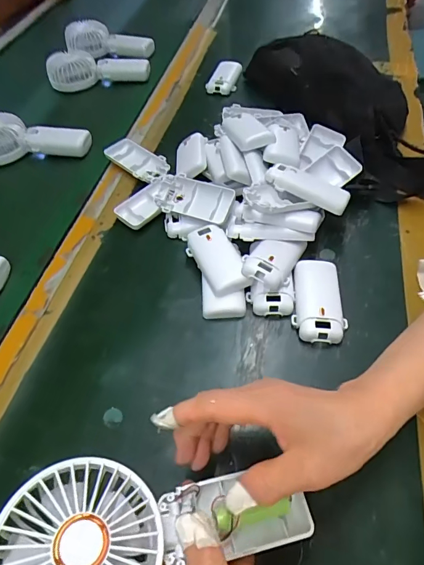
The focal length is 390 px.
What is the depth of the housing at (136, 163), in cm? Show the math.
Edge pixels: (109, 146), (166, 174)
True span ≈ 8.7 cm
Apparent span = √((166 - 109)² + (174 - 146)²) = 64 px
Depth = focal length · true span / apparent span = 390 · 8.7 / 64 = 53.0 cm
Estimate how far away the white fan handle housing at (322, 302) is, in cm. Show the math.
Edge pixels: (319, 260), (319, 342)
True span ≈ 8.2 cm
Apparent span = 342 - 260 = 82 px
Depth = focal length · true span / apparent span = 390 · 8.2 / 82 = 39.0 cm
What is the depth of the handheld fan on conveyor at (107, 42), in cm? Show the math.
Edge pixels: (64, 30), (150, 56)
True span ≈ 18.3 cm
Apparent span = √((150 - 64)² + (56 - 30)²) = 90 px
Depth = focal length · true span / apparent span = 390 · 18.3 / 90 = 79.3 cm
